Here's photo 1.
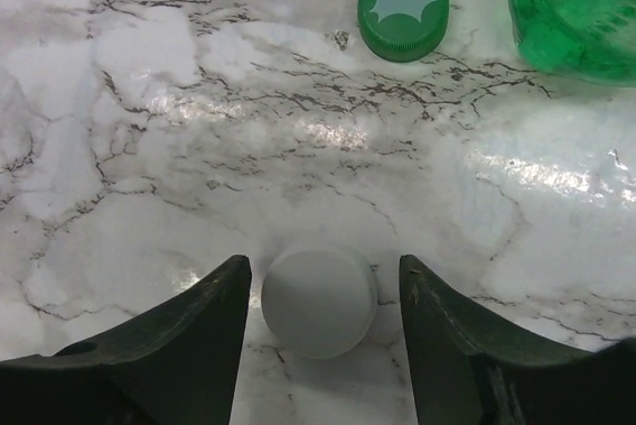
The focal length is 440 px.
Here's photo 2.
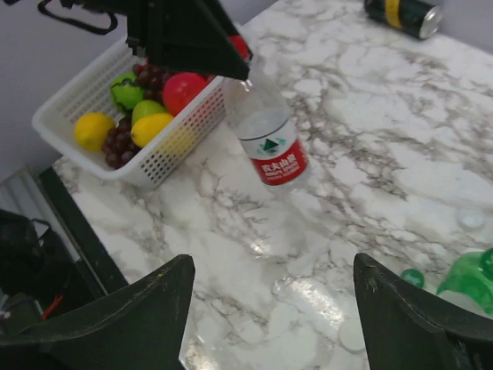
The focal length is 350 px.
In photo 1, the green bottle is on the right.
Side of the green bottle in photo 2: right.
